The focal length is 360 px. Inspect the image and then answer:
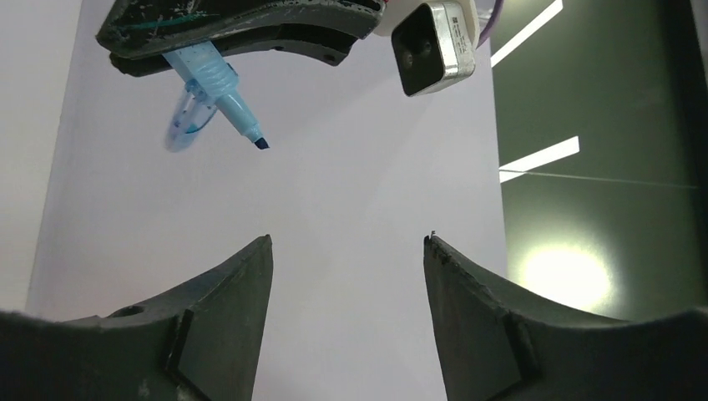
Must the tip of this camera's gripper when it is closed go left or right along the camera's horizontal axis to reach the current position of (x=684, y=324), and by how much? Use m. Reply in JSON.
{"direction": "right", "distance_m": 0.035}

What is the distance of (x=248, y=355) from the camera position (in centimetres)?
11.6

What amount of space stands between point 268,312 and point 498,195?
0.581m

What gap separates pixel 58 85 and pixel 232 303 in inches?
29.34

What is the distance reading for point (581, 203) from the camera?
116.6cm

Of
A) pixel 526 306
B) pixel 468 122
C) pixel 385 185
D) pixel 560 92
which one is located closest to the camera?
pixel 526 306

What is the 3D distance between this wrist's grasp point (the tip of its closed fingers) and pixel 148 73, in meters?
0.128

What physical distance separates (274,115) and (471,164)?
1.533 ft

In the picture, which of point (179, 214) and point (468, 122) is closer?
point (179, 214)

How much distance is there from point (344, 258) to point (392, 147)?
273mm

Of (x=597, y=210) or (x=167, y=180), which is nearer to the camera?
(x=167, y=180)

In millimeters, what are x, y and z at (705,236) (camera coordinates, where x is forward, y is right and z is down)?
(1267, 1250, 124)

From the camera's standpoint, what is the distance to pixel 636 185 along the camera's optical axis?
4.039ft

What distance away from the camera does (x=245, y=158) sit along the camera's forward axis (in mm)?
731

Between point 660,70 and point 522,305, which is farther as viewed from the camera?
point 660,70

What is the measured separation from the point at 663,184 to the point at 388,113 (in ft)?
3.635

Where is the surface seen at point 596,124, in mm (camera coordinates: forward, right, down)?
(1230, 840, -267)

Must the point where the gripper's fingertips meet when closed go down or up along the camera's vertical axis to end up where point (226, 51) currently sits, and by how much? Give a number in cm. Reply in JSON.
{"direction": "up", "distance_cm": 9.4}

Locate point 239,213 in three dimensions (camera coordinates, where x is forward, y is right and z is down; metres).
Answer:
(0.706, -0.221, 0.023)

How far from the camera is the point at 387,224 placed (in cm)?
77.5

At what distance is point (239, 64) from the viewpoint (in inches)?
30.22

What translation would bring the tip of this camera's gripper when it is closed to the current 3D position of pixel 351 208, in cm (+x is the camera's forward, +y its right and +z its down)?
(61.4, 0.1, -0.3)

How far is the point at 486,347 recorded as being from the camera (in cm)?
8.0

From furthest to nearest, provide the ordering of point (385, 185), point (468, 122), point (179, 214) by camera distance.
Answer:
point (468, 122) > point (385, 185) > point (179, 214)

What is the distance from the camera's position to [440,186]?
0.825 meters

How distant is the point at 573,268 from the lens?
112.9 centimetres

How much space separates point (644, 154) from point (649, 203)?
176mm
